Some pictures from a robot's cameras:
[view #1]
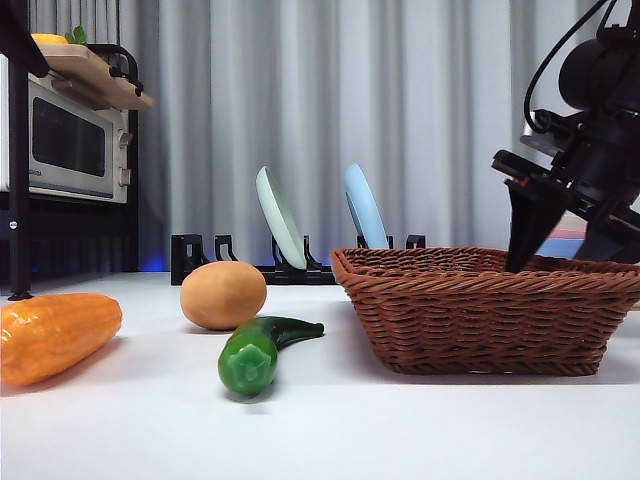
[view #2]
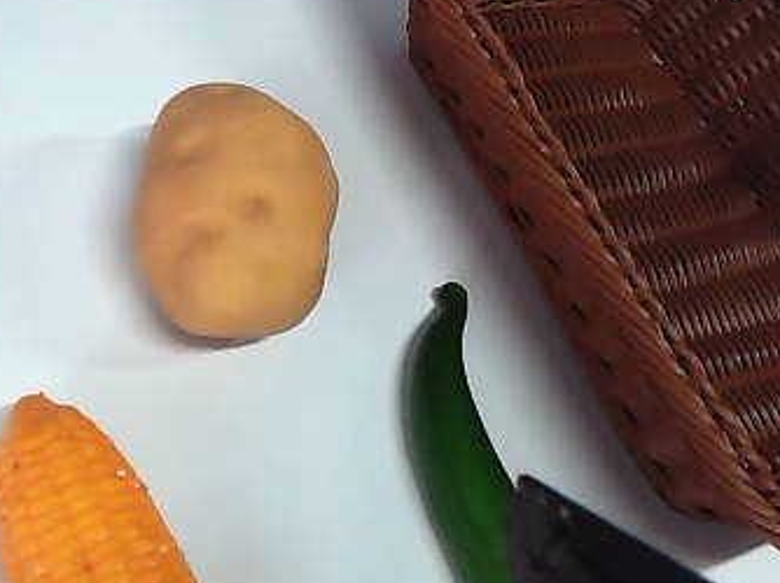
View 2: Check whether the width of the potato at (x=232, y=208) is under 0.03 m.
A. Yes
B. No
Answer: B
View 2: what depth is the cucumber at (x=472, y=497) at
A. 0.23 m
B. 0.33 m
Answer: B
